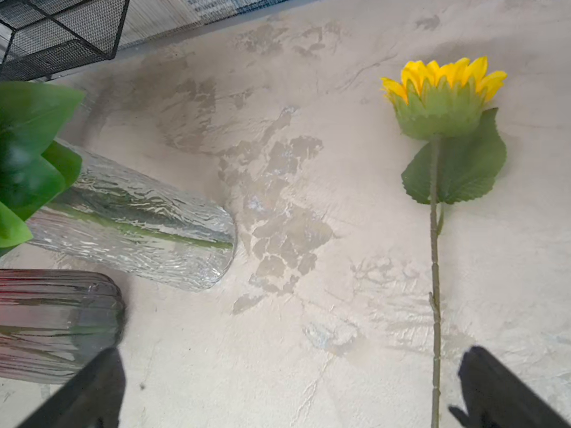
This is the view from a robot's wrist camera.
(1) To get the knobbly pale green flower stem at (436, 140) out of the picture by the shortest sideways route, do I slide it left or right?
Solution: Right
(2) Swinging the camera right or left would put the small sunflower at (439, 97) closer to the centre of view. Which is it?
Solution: Right
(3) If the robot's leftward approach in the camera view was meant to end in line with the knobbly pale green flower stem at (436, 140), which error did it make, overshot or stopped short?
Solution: Overshot
